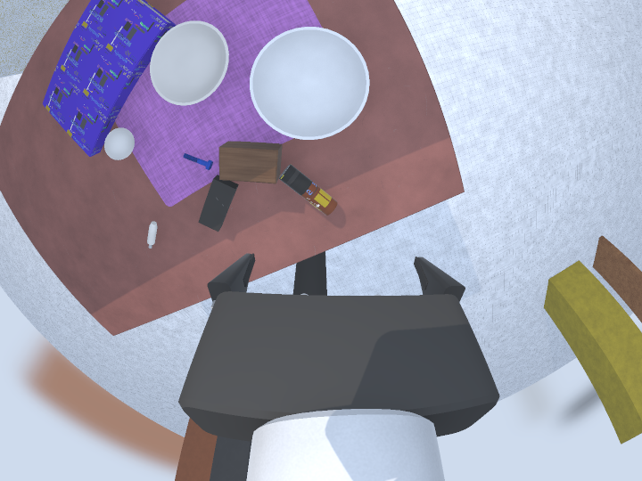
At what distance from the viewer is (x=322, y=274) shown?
28.47 inches

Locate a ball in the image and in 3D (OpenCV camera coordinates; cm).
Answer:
(119, 143), at (-22.9, -11.0, 23.3)

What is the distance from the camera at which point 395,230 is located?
1358mm

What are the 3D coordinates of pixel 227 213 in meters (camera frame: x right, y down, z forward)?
(-0.117, -0.034, 0.325)

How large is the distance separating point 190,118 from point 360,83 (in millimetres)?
188

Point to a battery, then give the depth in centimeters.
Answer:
(308, 190), 28.9 centimeters

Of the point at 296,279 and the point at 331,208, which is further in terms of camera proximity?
the point at 296,279

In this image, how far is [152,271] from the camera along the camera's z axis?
376 mm

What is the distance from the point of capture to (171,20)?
193 millimetres

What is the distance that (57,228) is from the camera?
0.329 meters

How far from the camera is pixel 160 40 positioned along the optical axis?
7.39 inches

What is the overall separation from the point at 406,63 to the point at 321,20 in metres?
0.099

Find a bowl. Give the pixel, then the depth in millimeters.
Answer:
[309, 83], 241 millimeters

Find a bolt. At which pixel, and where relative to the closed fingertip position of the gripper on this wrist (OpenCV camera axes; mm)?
(199, 161), offset (-149, -102, 104)

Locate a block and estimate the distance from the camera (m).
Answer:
[250, 161], 0.255 m

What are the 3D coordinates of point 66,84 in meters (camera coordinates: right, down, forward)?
(-0.326, -0.200, 0.191)

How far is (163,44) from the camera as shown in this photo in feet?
0.636

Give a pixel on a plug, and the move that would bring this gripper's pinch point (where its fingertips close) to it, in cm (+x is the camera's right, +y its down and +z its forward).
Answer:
[152,233], offset (-24.5, -2.1, 15.2)

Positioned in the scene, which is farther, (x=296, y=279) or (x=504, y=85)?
(x=504, y=85)

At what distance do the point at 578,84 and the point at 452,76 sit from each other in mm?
916

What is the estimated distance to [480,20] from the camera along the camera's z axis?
774 mm

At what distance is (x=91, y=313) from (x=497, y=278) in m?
2.071
